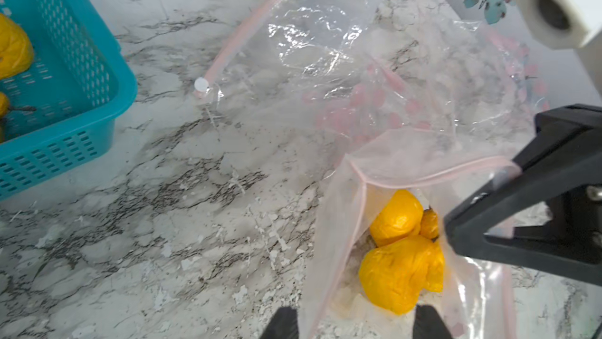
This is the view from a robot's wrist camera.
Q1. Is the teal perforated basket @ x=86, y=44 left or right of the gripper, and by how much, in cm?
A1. left by 24.8 centimetres

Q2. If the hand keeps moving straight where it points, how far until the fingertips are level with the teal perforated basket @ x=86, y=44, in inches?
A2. roughly 9.6 inches

